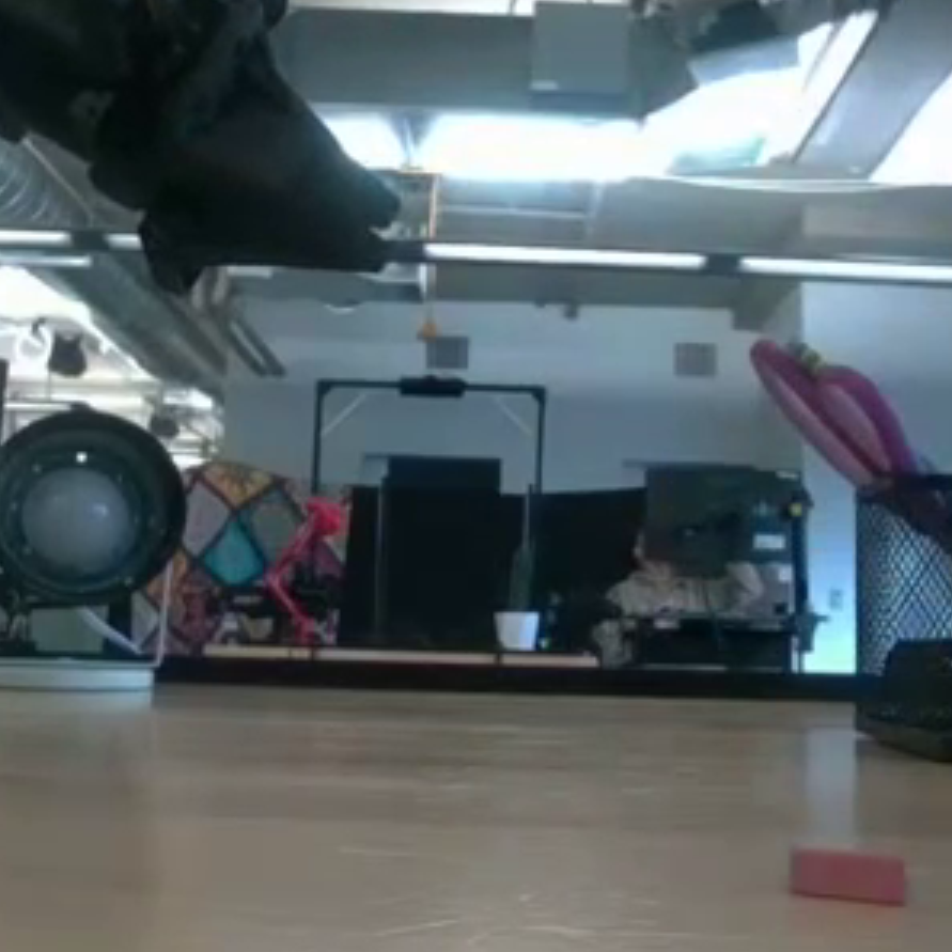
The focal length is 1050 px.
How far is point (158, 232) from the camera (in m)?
0.41
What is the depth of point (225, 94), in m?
0.34
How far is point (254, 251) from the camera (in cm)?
38.8
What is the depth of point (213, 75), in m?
0.33
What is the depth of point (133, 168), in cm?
38.0
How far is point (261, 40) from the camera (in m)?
0.34
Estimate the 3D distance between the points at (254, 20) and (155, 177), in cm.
7.4
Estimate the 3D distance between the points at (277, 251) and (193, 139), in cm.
6.1
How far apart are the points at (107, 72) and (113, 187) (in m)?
0.08
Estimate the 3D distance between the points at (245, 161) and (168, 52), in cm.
3.8
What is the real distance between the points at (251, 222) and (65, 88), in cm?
7.4
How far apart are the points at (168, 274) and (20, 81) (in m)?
0.09
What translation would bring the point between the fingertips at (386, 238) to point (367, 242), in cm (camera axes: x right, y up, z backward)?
-0.9, 0.3, -1.4
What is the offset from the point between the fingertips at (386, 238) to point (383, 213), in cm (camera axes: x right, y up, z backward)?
0.1, 0.3, 1.9
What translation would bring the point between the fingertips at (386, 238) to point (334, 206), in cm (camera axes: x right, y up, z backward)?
-1.4, 0.3, 2.6
